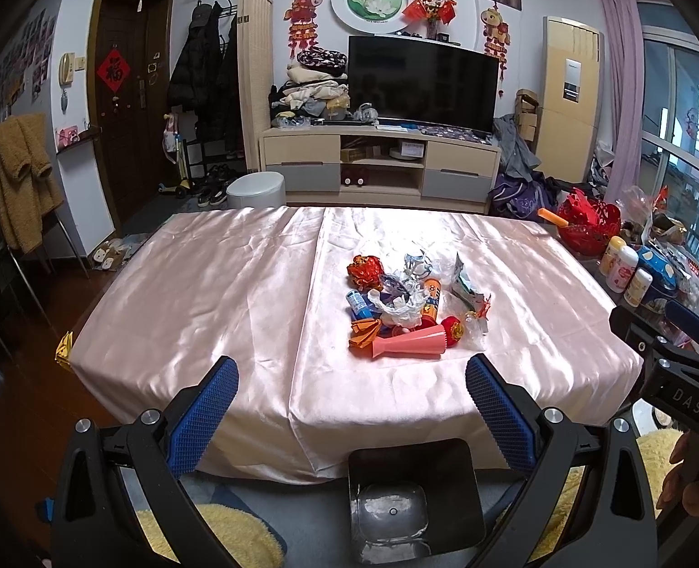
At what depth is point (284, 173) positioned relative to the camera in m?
1.58

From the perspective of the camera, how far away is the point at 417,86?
1.53 m

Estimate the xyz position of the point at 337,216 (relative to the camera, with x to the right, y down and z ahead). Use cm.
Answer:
(-2.8, -15.7, 63.6)

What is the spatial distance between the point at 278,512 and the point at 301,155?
1658 millimetres

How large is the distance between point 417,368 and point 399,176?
1605 mm

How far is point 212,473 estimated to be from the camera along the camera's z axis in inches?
15.62

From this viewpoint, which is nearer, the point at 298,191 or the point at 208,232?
the point at 208,232

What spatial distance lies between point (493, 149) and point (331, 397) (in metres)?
1.72

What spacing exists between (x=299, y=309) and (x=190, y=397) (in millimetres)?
316

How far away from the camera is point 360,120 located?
5.272 feet

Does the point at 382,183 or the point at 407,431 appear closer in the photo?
the point at 407,431

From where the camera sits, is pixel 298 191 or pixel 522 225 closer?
pixel 522 225

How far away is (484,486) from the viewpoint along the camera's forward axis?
458mm

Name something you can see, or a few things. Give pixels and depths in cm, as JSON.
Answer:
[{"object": "pink satin cloth", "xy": [209, 295], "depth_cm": 41.0}, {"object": "TV cabinet", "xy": [381, 166], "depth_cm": 164.4}, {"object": "red basket", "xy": [588, 222], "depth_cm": 50.1}, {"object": "black bin", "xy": [414, 500], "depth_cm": 44.0}, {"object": "pink cone-shaped cup", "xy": [409, 345], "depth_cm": 32.1}, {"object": "white stool", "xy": [257, 190], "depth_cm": 126.5}]

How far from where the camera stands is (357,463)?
1.185ft

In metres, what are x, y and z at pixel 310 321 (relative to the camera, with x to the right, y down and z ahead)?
(-0.052, 0.050, 0.372)

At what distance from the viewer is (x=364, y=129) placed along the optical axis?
4.886ft

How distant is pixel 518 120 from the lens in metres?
1.50
